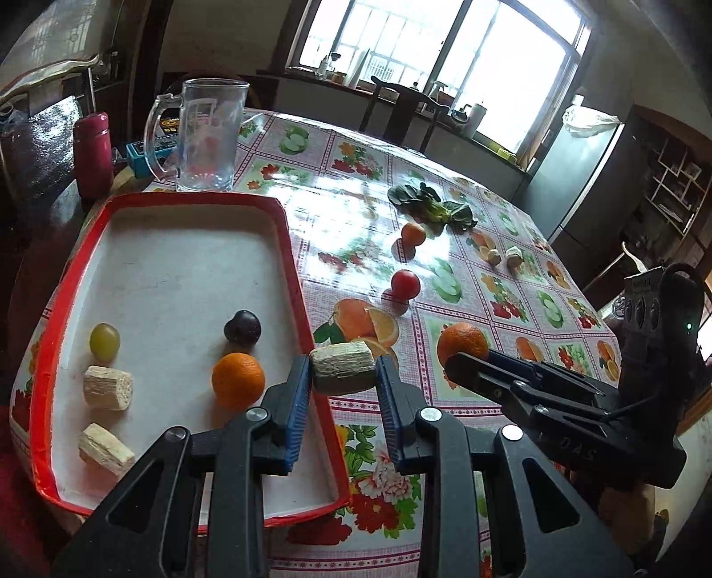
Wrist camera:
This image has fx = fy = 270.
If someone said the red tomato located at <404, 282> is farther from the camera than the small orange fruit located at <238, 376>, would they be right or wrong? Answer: right
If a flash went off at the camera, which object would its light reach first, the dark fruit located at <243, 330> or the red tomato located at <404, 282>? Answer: the dark fruit
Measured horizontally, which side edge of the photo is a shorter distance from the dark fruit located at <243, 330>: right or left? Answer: left
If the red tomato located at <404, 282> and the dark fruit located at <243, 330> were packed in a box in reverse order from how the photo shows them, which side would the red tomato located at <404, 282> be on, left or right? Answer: left
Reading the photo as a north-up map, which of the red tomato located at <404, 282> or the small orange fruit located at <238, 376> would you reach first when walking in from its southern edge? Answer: the small orange fruit
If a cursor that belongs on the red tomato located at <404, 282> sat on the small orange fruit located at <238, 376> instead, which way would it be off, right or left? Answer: left
